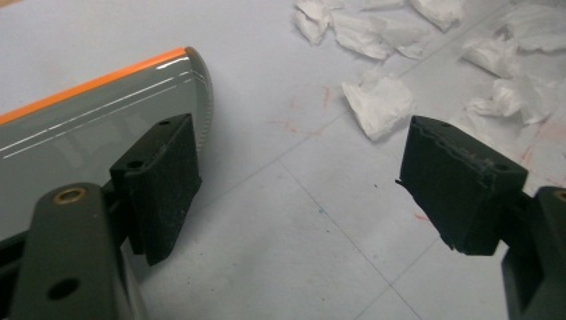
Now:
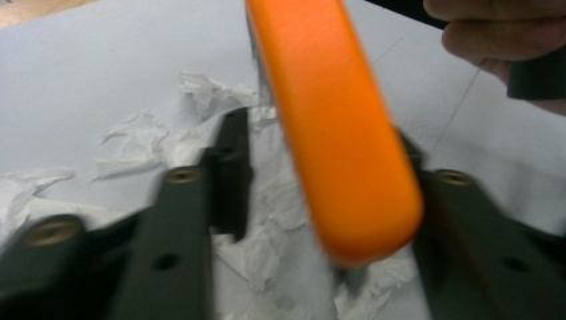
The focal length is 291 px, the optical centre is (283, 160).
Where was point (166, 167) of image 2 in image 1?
[412, 7]
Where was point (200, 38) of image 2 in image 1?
out of view
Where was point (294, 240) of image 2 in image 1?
[530, 58]
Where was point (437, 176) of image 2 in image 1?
on the gripper
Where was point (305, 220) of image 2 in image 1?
[539, 46]
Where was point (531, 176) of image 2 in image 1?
out of view
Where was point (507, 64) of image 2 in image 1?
out of view
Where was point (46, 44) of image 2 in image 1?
out of view
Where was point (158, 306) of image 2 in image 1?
on the gripper
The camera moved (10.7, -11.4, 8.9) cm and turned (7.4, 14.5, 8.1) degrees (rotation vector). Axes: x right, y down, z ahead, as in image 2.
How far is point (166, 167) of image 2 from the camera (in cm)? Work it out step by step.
In image 1: (412, 7)
Lens distortion: small
Without the rotation = (412, 7) rotated by (-7.4, -14.5, -8.1) degrees = (310, 50)
Disparity in x = 310 - 166 = 144 px
Pixels from centre = 310 - 283 = 27 px
Depth = (focal length × move right - pixels from centre × move ahead) / disparity = (291 × 10.7 - 27 × 8.9) / 144 = (3113.7 - 240.3) / 144 = 2873.4 / 144 = 20.0 cm
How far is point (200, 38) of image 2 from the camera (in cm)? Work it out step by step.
In image 1: out of view, so can't triangulate
Depth by eye ≈ 30.3 cm
